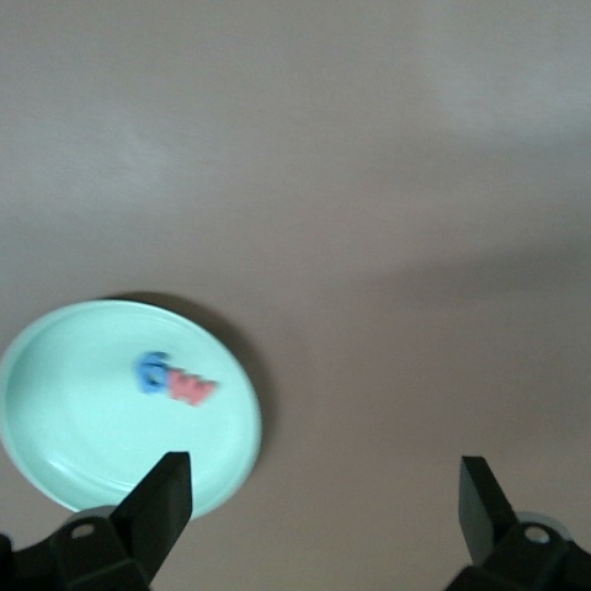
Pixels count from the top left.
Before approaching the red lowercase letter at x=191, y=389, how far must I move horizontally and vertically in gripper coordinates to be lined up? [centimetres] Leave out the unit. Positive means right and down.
-12.3, 2.9
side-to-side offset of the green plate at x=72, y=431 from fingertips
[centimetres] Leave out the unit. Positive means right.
-22.9
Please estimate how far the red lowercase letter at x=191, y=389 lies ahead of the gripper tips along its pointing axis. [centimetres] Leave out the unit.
21.7
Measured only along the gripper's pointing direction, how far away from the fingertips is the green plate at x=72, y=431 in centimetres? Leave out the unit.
22.7
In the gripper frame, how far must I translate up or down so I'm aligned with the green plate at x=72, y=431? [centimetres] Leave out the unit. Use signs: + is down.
6.8
